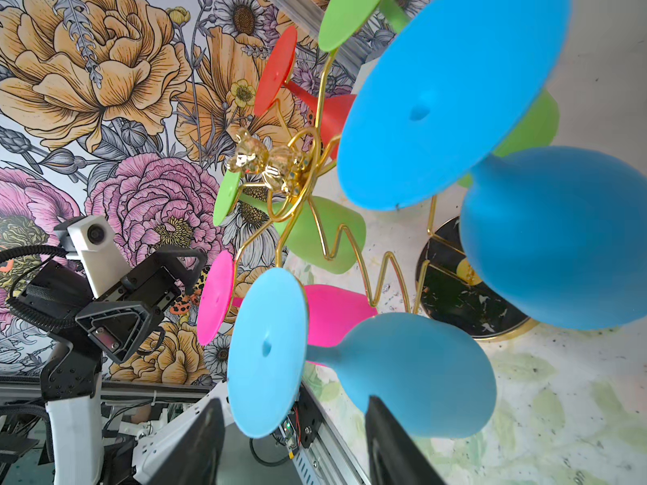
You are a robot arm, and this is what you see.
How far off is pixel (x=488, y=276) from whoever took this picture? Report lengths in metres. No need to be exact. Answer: about 0.16 m
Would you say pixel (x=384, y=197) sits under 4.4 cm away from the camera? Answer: no
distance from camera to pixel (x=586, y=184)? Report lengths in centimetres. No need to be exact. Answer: about 12 cm
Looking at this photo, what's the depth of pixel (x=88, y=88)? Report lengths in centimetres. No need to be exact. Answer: about 51 cm
